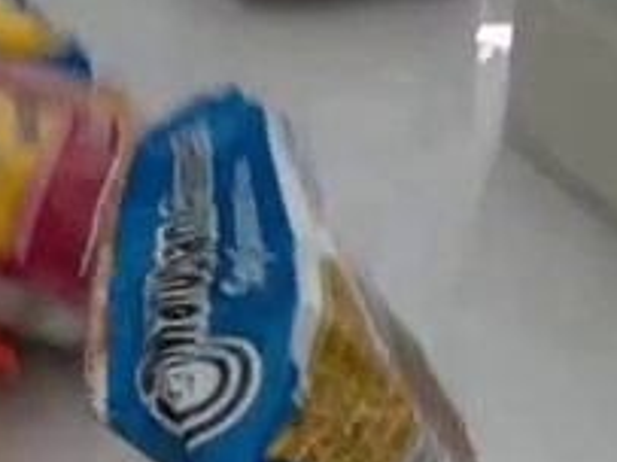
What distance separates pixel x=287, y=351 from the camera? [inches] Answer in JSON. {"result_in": 4.2}
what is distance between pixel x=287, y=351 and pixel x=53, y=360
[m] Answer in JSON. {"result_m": 0.175}
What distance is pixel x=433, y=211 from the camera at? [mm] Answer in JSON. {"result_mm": 343}
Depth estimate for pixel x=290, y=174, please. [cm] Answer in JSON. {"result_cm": 13.0}
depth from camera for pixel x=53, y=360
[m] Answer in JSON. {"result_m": 0.265}
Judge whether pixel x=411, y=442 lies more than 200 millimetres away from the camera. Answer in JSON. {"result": false}
